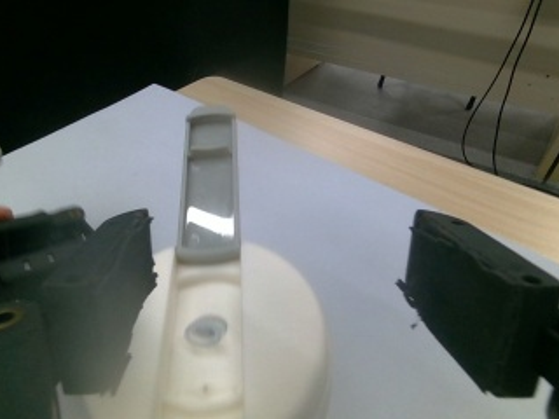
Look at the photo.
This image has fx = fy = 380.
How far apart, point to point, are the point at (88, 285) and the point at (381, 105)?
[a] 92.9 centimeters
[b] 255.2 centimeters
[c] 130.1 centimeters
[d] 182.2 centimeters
d

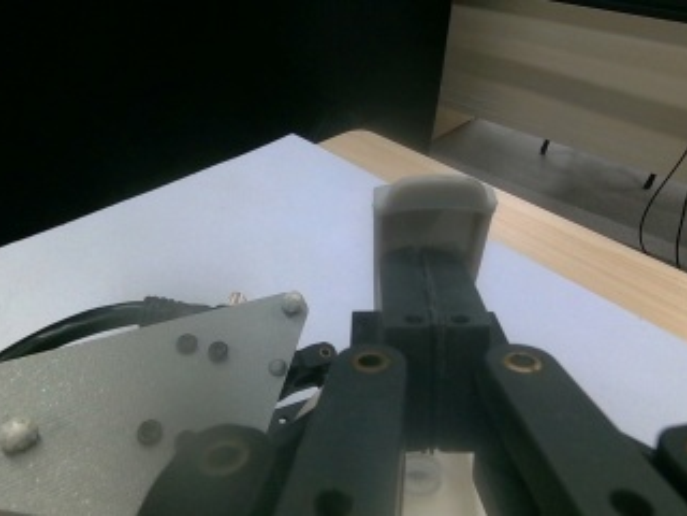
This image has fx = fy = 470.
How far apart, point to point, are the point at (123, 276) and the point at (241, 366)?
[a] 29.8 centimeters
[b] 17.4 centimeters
a

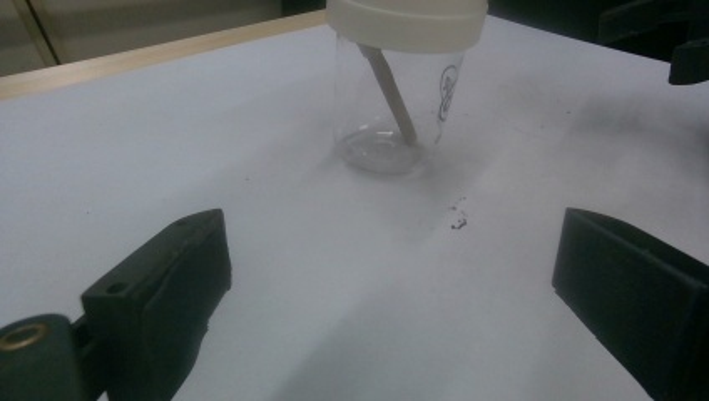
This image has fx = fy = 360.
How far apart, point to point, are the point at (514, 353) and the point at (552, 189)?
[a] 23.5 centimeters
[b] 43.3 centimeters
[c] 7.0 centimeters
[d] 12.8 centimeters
d

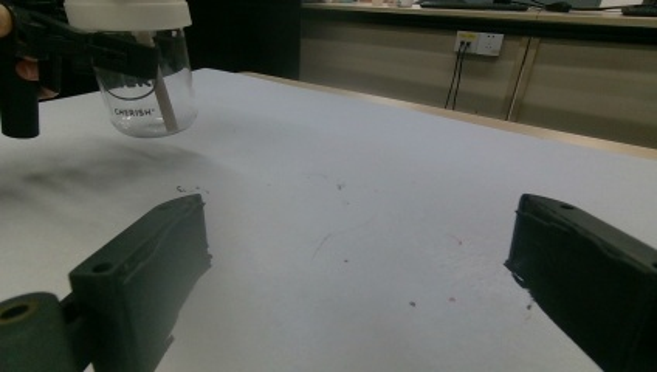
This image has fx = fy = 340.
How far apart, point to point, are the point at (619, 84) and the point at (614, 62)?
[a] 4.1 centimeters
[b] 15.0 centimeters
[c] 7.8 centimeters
c

